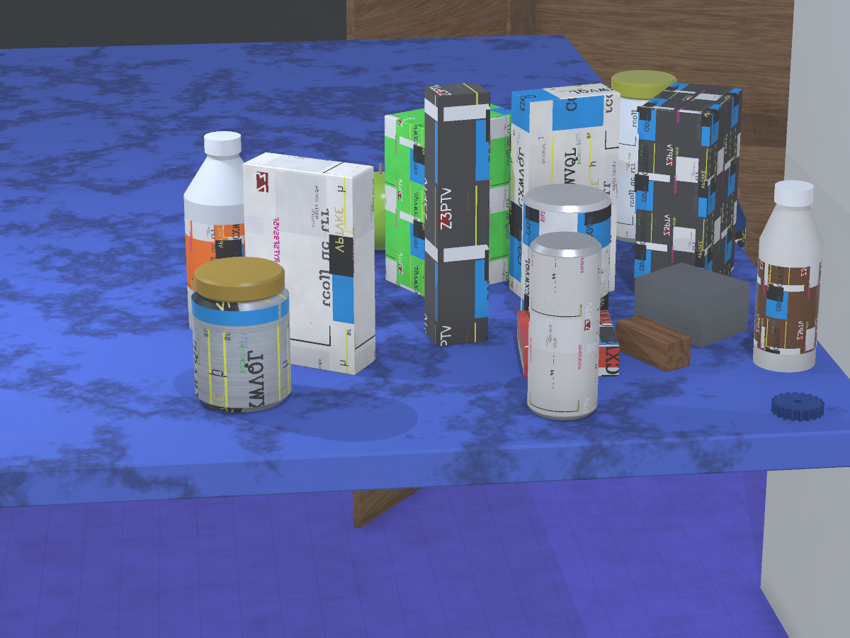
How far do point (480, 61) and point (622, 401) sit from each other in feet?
3.823

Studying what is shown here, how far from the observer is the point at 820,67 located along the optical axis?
110.43 inches

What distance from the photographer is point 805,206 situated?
65.37 inches

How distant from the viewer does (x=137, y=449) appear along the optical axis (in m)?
1.549

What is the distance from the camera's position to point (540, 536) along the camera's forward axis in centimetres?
338.0

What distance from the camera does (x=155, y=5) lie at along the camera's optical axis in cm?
457.4

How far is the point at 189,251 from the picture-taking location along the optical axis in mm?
1761

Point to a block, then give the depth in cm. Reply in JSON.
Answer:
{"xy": [693, 302], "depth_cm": 174.0}

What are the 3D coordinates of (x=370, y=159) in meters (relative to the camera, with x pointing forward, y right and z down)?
(2.288, -0.059, -0.171)

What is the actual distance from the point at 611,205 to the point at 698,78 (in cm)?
188.6

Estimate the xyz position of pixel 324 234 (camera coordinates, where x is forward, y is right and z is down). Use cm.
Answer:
(165.7, -7.8, -6.5)

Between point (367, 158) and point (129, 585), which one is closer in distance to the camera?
point (367, 158)

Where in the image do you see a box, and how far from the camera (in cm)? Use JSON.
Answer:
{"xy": [317, 253], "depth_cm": 166.6}

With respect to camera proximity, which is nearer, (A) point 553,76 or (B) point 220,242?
(B) point 220,242

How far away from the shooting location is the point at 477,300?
1.744m

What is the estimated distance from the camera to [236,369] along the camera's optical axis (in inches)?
62.84

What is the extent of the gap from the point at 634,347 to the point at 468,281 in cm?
14.4

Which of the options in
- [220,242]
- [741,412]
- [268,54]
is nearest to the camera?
[741,412]

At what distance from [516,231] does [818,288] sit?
291 mm
